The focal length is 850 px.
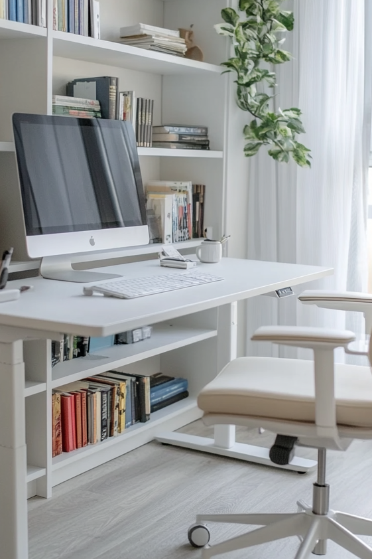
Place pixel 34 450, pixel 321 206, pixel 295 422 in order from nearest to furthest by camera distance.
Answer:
pixel 295 422 → pixel 34 450 → pixel 321 206

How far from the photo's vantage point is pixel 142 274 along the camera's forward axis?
2584mm

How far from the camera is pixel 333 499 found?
2.73 meters

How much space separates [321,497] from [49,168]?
3.86 feet

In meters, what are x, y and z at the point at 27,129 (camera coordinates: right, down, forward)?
(-0.44, -0.42, 2.38)

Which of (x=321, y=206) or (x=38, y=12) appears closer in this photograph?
(x=38, y=12)

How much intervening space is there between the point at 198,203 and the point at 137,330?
2.04ft

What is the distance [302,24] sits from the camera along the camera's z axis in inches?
137

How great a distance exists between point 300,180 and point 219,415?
1727 millimetres

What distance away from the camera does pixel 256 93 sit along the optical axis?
3480 mm

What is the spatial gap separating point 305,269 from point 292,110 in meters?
0.87

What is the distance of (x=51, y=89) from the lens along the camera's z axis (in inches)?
102

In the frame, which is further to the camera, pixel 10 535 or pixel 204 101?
pixel 204 101

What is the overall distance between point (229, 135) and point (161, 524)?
165 centimetres

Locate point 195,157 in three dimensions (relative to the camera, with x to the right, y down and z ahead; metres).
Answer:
(0.04, -0.50, 3.46)

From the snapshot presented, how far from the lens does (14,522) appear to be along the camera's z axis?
6.79 ft

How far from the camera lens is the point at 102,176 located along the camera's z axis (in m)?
2.65

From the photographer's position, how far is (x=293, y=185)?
3.57 metres

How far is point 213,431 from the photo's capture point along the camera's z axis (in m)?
3.49

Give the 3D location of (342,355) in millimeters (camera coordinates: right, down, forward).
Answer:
(662, 321, 3577)

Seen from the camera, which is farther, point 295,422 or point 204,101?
point 204,101

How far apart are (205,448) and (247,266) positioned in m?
0.77

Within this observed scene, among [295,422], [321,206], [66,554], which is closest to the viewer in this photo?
[295,422]
